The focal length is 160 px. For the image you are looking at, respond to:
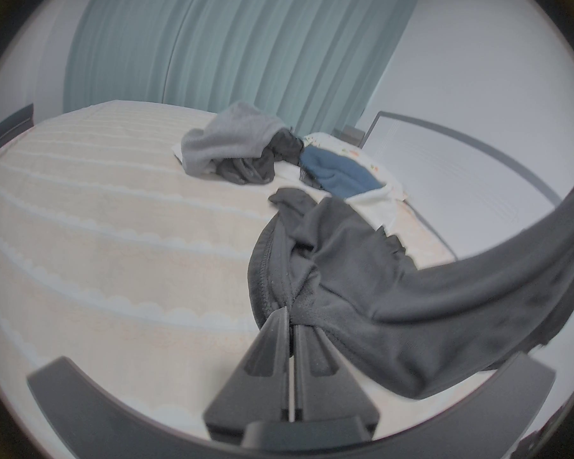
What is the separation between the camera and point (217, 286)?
145 millimetres

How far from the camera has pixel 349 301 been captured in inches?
6.40

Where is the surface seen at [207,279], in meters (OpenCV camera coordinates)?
(-0.076, 0.048, 0.145)

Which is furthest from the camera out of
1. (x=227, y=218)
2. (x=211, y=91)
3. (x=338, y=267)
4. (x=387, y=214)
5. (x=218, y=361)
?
(x=211, y=91)

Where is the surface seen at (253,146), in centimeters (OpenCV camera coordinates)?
(-5.9, -14.5, 26.4)

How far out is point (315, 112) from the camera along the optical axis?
1.250 meters

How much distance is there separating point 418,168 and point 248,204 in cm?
86.3

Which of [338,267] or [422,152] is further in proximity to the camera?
[422,152]

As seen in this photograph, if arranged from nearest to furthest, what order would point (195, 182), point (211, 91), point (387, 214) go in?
point (195, 182), point (387, 214), point (211, 91)

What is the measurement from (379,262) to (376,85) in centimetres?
171.0

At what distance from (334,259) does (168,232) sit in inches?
7.81

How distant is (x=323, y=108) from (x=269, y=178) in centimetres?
137.3

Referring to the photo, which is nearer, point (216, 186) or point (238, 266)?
point (238, 266)

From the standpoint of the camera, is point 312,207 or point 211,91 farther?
point 211,91

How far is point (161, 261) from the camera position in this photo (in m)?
0.137

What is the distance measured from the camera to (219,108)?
1.103 m

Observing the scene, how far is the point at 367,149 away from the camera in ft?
3.492

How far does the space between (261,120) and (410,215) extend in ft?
2.304

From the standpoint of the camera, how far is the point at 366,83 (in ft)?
3.474

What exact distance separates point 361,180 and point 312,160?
13.1 centimetres

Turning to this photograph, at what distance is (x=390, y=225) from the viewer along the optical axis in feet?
1.175

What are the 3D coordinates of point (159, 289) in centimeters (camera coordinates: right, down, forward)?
(-11.3, 5.3, 11.8)

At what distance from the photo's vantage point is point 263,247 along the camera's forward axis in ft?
0.593
